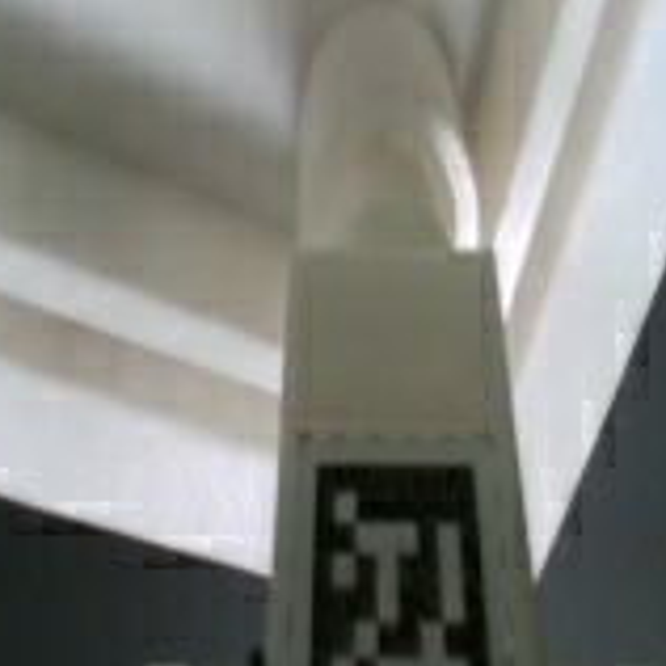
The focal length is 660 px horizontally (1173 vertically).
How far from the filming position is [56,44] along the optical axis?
0.137m

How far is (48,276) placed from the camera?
0.425 feet

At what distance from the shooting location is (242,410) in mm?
139

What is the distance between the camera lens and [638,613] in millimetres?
202

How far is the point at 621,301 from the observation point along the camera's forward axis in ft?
0.426

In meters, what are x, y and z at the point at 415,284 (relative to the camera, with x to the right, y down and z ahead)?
(0.011, -0.004, 0.092)

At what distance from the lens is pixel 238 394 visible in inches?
5.50

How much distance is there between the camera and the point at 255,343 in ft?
0.440

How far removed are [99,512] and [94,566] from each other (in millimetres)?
52

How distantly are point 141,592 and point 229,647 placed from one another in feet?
0.092

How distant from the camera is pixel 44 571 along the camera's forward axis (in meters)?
0.188

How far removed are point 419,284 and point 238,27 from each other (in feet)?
0.205

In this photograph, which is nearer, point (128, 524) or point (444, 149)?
point (444, 149)

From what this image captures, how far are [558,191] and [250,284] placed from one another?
0.062 metres

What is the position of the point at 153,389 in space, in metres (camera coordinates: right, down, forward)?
(-0.036, 0.006, 0.135)

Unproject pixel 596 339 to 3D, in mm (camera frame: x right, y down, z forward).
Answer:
(53, 1, 133)

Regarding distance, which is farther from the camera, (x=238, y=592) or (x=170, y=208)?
(x=238, y=592)

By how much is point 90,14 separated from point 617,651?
0.596ft

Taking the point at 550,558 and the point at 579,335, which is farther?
the point at 550,558

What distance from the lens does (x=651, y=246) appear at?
12.6 cm

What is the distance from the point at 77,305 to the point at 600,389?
4.17 inches

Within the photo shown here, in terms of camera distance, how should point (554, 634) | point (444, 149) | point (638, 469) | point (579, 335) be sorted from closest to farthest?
point (444, 149) → point (579, 335) → point (638, 469) → point (554, 634)

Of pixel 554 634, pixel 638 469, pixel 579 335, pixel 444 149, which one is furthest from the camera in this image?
pixel 554 634
